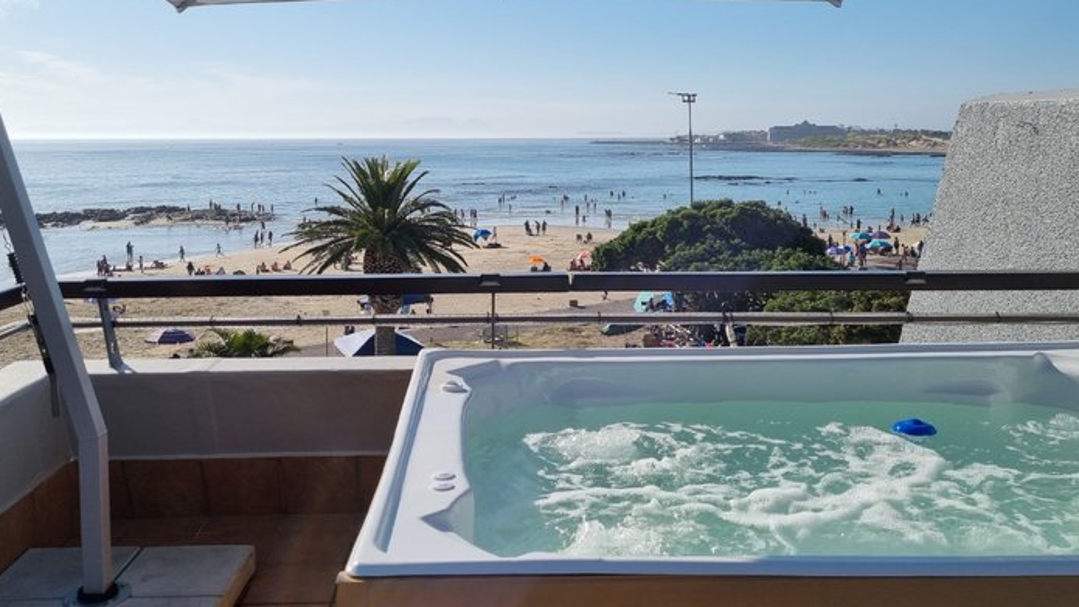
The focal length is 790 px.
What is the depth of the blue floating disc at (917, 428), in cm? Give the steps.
Opposite edges: (891, 427), (935, 427)
Physical span ≈ 13.1 cm
Span in the image = 935 - 891 = 44 px
Depth = focal length × physical span / span in the image = 790 × 13.1 / 44 = 235.2 cm
